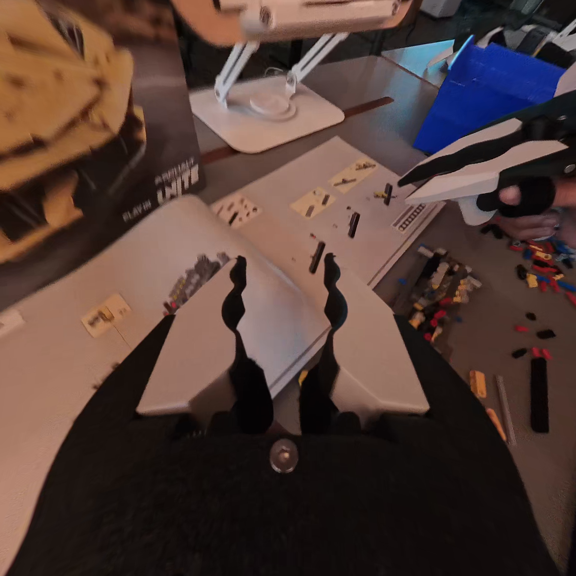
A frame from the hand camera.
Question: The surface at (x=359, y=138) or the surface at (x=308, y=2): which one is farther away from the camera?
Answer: The surface at (x=359, y=138) is the more distant one.

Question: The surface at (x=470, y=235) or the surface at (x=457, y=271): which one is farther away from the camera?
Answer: The surface at (x=470, y=235) is the more distant one.

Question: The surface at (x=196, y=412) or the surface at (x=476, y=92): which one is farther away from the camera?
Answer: The surface at (x=476, y=92) is the more distant one.

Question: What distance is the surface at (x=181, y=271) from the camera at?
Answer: That's 206 mm.

